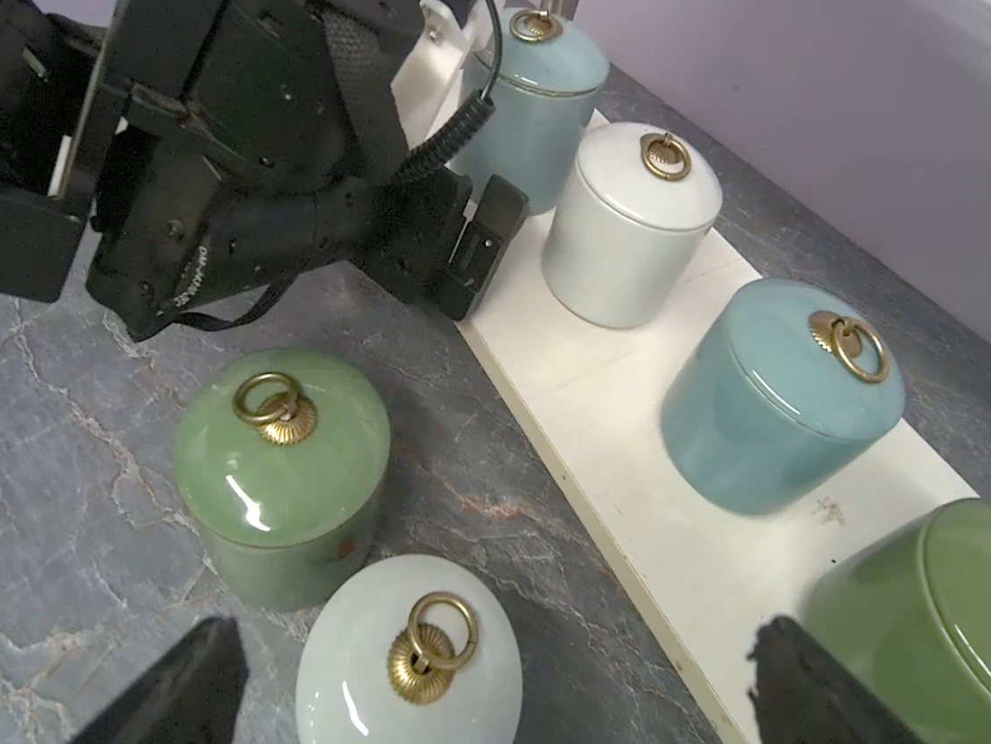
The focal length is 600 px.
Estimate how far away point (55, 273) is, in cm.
16.8
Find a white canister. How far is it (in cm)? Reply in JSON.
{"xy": [374, 740], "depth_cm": 17.8}
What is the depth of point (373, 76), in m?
0.154
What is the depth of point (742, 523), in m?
0.276
